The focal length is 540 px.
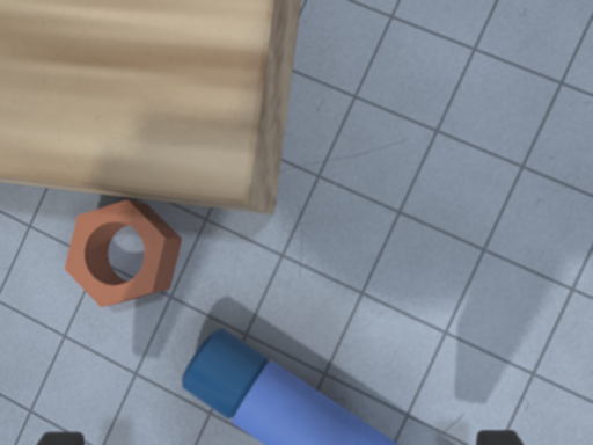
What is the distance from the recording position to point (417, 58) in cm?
11.3

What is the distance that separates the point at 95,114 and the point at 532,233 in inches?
3.36

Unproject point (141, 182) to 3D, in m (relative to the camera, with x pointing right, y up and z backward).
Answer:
(-0.026, 0.007, -0.091)

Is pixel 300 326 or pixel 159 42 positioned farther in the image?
pixel 300 326

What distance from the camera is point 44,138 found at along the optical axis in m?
0.094

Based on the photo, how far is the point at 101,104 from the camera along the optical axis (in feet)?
0.305

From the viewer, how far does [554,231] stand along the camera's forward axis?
10.8cm

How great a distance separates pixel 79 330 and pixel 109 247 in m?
0.020

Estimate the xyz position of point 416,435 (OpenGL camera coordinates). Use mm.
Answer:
(24, -43, -110)

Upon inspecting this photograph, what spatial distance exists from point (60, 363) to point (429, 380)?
0.080m

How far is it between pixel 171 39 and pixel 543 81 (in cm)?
7.3

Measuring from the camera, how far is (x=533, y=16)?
0.110 meters

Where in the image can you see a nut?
(96, 253)

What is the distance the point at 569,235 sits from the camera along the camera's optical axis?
107 mm

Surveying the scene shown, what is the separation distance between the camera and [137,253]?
119mm

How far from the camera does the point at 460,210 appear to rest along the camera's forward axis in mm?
110

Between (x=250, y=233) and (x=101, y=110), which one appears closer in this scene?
(x=101, y=110)
